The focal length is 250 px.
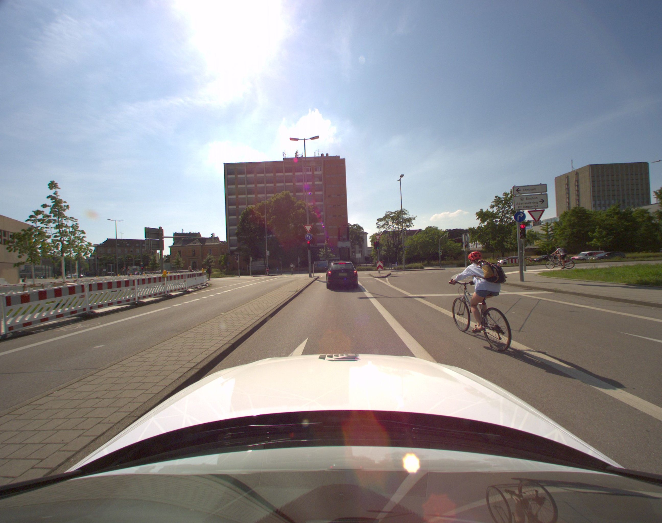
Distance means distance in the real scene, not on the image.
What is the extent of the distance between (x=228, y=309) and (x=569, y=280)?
15.9 m

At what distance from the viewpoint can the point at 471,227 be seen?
181ft

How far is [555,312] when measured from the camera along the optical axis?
673cm

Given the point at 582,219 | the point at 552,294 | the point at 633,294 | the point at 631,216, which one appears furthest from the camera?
the point at 631,216

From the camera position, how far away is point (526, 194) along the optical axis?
44.0 ft

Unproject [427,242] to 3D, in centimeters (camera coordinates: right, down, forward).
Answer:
(1818, -339, 4900)

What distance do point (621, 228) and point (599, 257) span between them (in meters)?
34.5

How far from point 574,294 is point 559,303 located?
8.96 ft

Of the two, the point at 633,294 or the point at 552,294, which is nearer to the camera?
the point at 633,294

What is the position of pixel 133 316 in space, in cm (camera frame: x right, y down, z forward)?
(-638, 177, 784)

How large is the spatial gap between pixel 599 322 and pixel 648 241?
249 feet

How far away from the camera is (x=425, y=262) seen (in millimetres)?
54974

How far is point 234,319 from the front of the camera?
6024 millimetres

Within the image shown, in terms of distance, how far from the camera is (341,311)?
7.29 meters

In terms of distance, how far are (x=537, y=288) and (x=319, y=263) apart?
49.6 metres

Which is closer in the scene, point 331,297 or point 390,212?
point 331,297

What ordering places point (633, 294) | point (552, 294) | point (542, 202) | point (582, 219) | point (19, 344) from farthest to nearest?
1. point (582, 219)
2. point (542, 202)
3. point (552, 294)
4. point (633, 294)
5. point (19, 344)

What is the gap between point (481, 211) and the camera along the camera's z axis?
174ft

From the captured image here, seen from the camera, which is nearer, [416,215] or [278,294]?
[278,294]

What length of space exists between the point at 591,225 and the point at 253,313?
7340 centimetres

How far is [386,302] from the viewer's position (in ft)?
28.8

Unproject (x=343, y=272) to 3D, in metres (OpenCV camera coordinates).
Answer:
(0.39, 0.62, 12.86)

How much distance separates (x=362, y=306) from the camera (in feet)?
26.1
